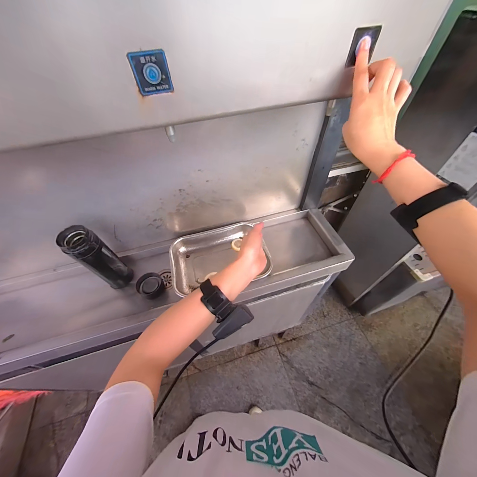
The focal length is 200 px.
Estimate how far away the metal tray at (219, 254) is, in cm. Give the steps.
Edges: (170, 272), (267, 249)
Real span ≈ 32.2 cm
Apparent span = sqrt((267 - 170)^2 + (272 - 249)^2) = 100 px
Depth = focal length * real span / apparent span = 200 * 32.2 / 100 = 64.4 cm
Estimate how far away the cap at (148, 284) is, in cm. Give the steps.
Edges: (135, 286), (165, 286)
Real span ≈ 9.1 cm
Apparent span = 165 - 135 = 30 px
Depth = focal length * real span / apparent span = 200 * 9.1 / 30 = 60.7 cm
